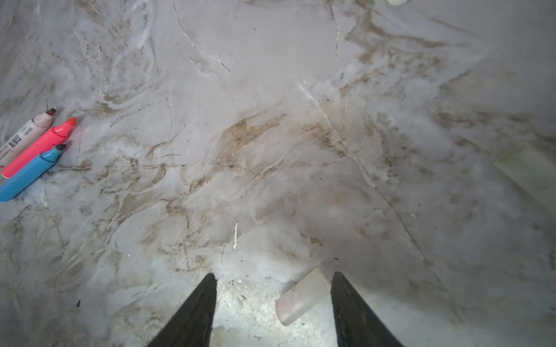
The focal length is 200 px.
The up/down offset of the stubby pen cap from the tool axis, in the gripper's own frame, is 4.0 centimetres down.
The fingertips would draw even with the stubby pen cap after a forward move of 1.8 centimetres.
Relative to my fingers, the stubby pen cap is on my right.
